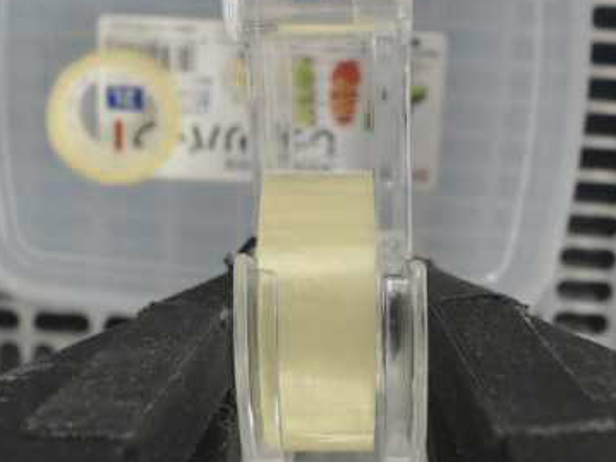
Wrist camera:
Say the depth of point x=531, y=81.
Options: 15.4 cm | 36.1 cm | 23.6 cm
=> 36.1 cm
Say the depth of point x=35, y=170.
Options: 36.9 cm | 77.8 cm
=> 36.9 cm
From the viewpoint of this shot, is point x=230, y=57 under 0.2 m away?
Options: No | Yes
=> No
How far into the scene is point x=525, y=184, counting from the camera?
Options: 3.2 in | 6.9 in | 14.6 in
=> 14.6 in
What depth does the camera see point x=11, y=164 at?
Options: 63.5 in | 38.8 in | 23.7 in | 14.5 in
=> 14.5 in
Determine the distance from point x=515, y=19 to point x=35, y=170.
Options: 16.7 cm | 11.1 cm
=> 16.7 cm
